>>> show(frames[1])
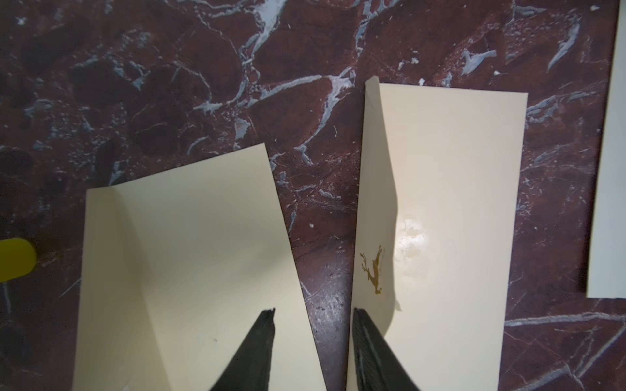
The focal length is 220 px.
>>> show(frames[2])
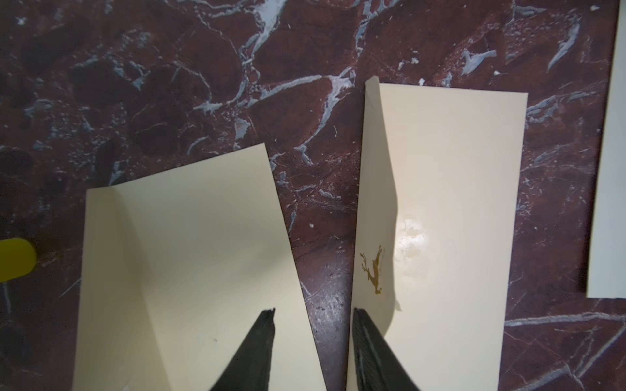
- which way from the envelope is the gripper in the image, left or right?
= right
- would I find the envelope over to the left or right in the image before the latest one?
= left
